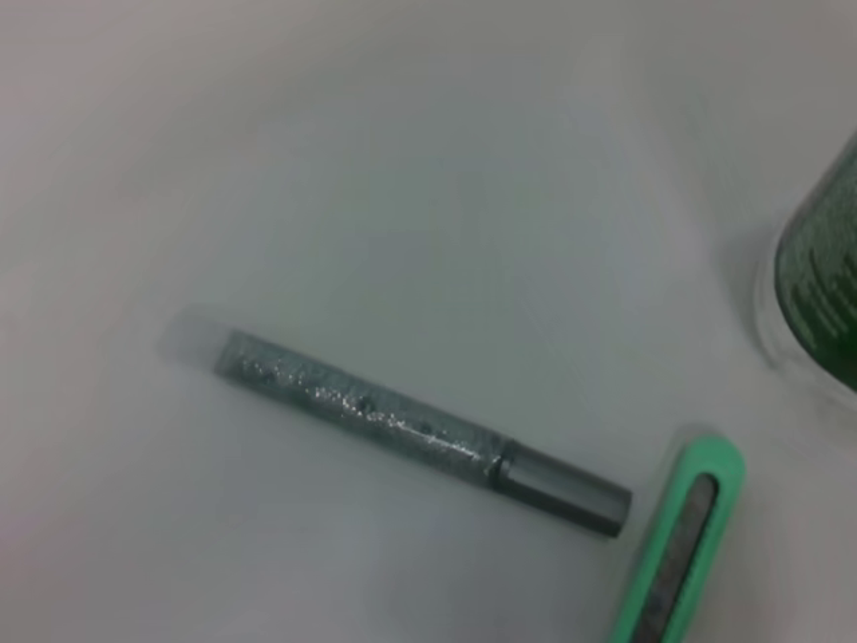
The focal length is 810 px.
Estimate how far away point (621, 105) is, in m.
0.238
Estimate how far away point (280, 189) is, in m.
0.239
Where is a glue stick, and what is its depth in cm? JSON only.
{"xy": [403, 422], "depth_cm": 20.8}
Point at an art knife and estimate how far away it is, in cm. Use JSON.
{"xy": [676, 543], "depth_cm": 20.0}
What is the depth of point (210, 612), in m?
0.206
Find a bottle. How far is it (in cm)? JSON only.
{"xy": [824, 281], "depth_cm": 16.6}
